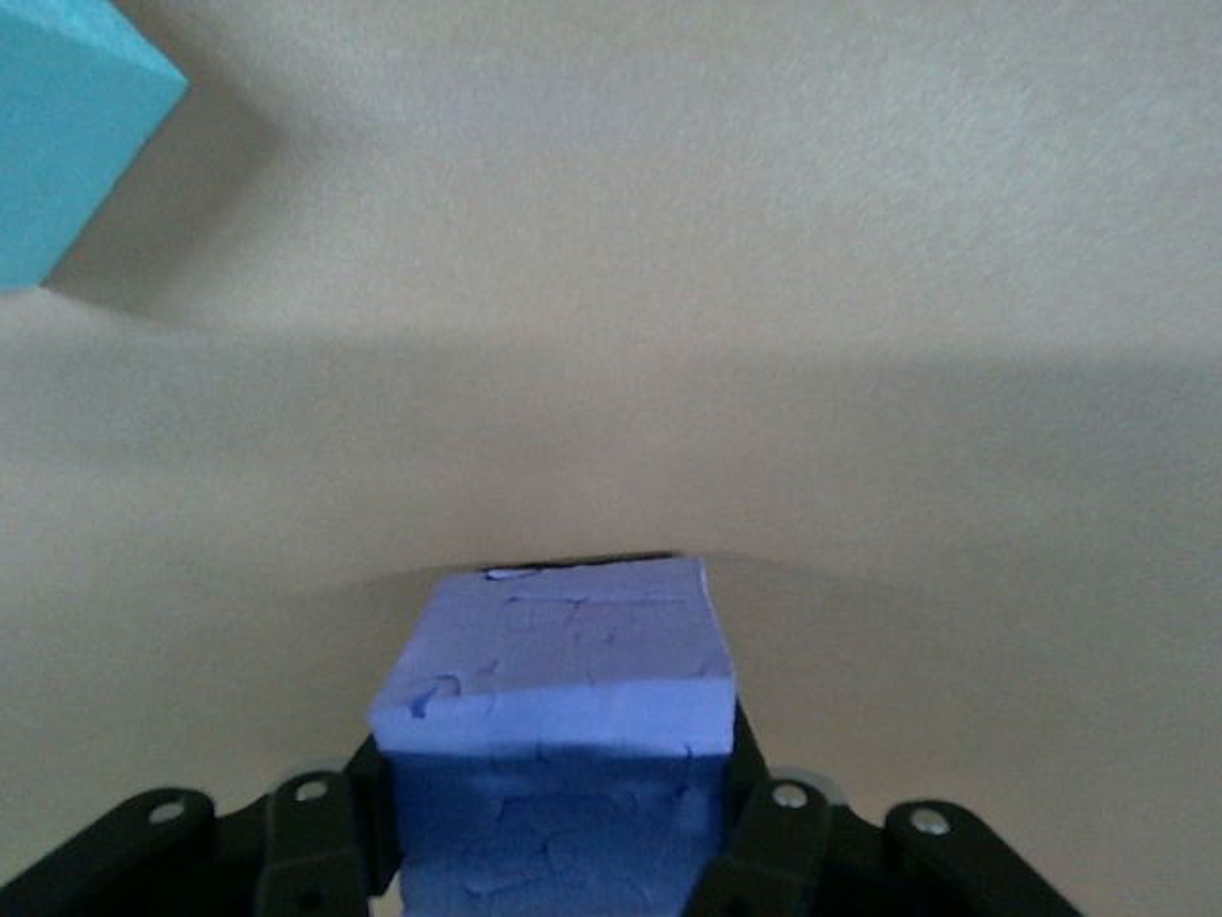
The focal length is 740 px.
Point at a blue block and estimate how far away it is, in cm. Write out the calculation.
Position in the image: (554, 711)
Opposite edges: (377, 737), (732, 737)
Size in the image = 732 - 377 = 355 px
Physical size: about 5.8 cm
Distance = focal length * physical size / size in the image = 740 * 5.8 / 355 = 12.1 cm
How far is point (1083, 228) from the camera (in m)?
0.159
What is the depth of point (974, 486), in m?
0.176
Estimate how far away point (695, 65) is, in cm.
15.3
